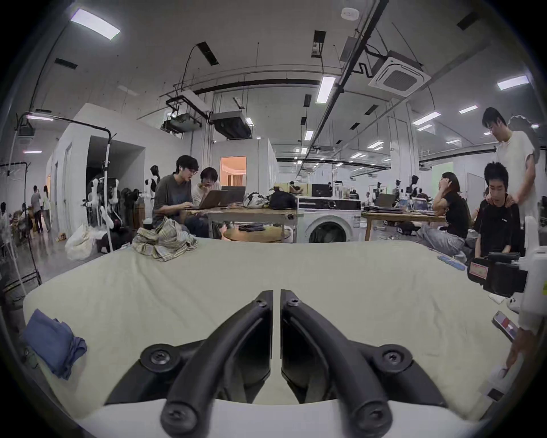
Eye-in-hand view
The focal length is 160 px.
Q: is the camera less than 3 m away from the surface at <325, 231>
A: Yes
Q: Give me the depth of the surface at <211, 247>. Measure in meters. Leave out the unit.
A: 0.86
Q: distance from camera to the surface at <315, 201>? Measure in meters. Leave out the unit.
A: 1.33
Q: Does the surface at <203, 230> appear closer to the camera than the surface at <369, 243> in this picture?
A: No
Q: I want to know how far the surface at <252, 268> is from the camera. Measure in meters. Leave out the unit.
A: 0.64
Q: From where this photo was taken, how far away is the surface at <404, 203>? Measure in meters. Leave out the unit.
A: 1.48
